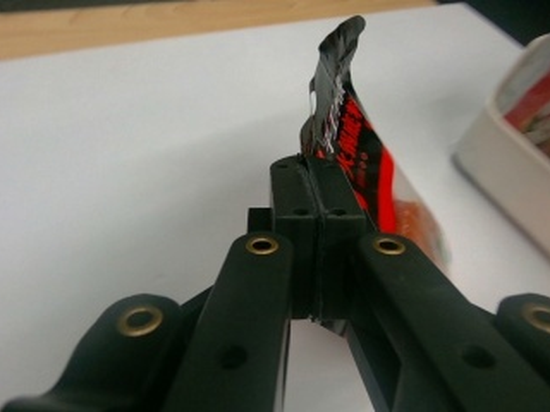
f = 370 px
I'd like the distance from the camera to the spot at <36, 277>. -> Depth: 154 millimeters.
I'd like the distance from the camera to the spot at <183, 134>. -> Depth: 222 millimeters.
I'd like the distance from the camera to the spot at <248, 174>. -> Depth: 219 millimeters.
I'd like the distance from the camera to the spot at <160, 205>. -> Depth: 190 millimeters.
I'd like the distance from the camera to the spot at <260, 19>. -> Depth: 348 millimeters.
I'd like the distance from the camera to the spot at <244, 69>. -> Depth: 276 millimeters.
